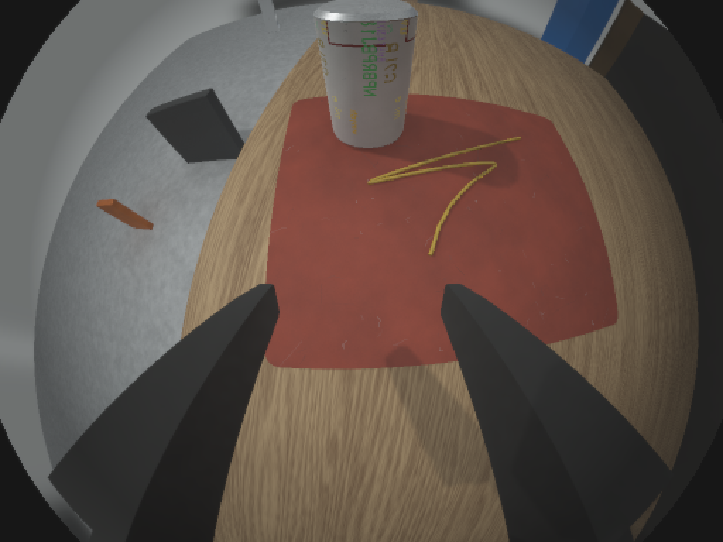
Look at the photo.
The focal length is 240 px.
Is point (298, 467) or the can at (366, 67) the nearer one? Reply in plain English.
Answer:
It's the can at (366, 67).
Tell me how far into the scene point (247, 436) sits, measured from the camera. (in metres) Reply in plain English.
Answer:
The depth is 0.14 m.
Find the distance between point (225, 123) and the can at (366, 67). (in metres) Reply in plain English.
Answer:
They're about 1.24 m apart.
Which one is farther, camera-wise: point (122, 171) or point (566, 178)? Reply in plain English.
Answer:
Point (122, 171) sits farther back.
